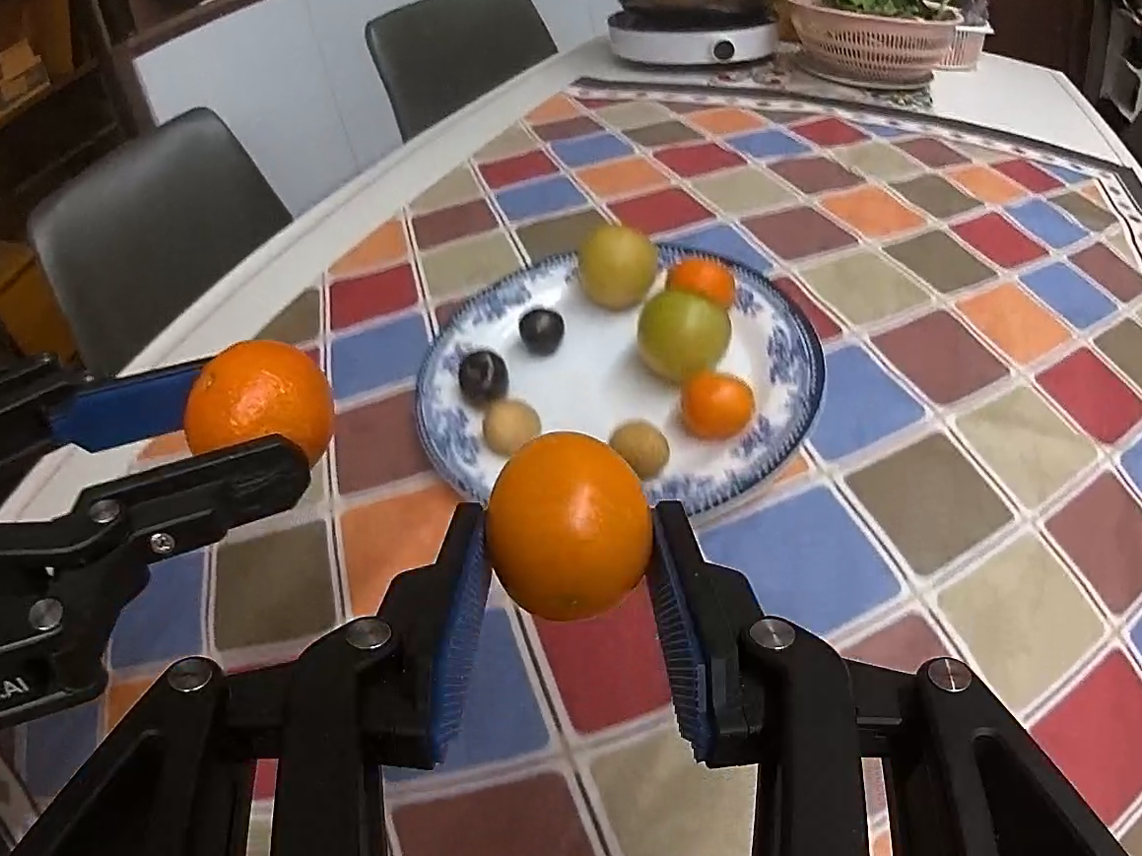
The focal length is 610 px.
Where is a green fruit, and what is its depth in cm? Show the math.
Location: (682, 333)
Endpoints: (641, 314), (720, 358)
Apparent size = sqrt((720 - 641)**2 + (358 - 314)**2) = 90 px
Real size ~ 4.5 cm
Distance from the camera = focal length * real size / apparent size = 610 * 4.5 / 90 = 30.5 cm
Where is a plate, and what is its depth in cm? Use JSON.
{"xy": [594, 382], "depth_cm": 32.2}
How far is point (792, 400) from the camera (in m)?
0.280
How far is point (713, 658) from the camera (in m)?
0.075
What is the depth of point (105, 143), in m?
0.982
